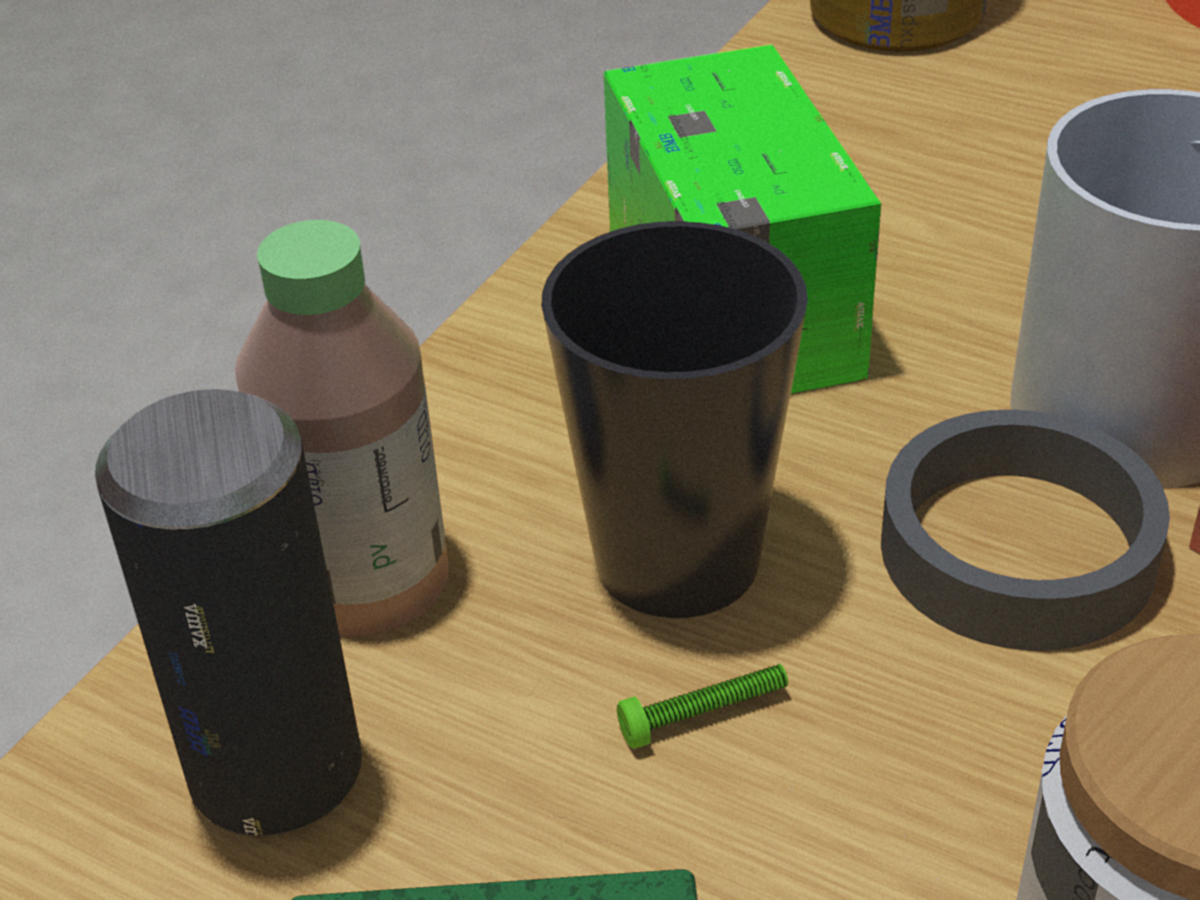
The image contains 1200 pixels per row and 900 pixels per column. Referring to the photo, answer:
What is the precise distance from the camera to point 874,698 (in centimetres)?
55.9

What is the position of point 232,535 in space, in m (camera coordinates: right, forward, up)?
(-0.092, 0.446, -0.021)

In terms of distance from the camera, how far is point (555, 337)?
524 mm

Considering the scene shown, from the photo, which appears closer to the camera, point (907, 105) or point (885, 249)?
point (885, 249)

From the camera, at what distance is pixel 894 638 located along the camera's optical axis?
578 millimetres

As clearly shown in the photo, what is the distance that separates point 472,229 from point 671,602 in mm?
1519

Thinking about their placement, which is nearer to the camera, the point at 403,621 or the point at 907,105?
the point at 403,621

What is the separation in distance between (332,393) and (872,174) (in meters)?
0.346

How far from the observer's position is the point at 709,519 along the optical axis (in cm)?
55.4

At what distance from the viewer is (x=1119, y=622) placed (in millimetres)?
575

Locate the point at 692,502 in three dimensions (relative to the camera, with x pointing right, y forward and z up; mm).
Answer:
(28, 546, -16)

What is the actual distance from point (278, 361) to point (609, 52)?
6.265 ft

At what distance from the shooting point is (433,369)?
0.694 metres

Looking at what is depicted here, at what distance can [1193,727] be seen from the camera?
410 millimetres

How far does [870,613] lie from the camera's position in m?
0.587

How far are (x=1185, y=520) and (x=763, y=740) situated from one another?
17.8 cm

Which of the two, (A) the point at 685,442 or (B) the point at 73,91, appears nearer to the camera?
(A) the point at 685,442
